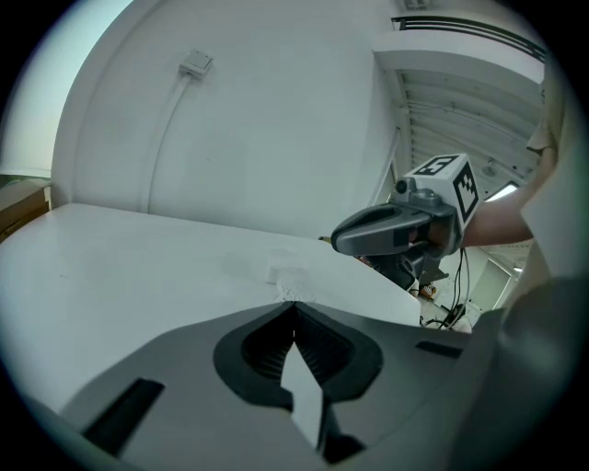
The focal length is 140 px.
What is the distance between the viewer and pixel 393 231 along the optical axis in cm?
11.6

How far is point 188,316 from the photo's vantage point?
0.14 meters

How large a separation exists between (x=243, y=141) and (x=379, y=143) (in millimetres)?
1329

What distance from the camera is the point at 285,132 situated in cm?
52.8

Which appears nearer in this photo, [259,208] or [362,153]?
[259,208]

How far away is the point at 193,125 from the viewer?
317 mm

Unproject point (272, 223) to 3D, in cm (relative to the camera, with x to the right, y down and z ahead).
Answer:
(-11.1, -5.8, 71.7)

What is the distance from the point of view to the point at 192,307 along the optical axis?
0.530ft

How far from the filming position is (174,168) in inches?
13.49

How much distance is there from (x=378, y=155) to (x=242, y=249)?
1.54 metres

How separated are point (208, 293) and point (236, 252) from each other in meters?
0.16

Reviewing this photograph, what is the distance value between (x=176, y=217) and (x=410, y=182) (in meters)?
0.63

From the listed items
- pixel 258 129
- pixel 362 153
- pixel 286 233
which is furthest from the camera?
pixel 362 153

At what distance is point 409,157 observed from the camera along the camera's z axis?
1761 mm

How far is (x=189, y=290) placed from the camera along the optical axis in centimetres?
18.4

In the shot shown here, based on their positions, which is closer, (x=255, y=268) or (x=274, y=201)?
(x=255, y=268)

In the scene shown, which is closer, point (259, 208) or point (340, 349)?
point (340, 349)

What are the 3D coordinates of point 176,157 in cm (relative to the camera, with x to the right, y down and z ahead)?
(-37.6, -24.5, 33.1)

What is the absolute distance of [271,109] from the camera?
0.44 m

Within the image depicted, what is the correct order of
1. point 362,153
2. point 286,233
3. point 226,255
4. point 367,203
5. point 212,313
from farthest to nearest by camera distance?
point 367,203
point 362,153
point 286,233
point 226,255
point 212,313

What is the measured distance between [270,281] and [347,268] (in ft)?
1.13

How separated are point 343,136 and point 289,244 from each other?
0.77 m

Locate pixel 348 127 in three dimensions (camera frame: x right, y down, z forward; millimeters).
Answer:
(352, -697, 741)
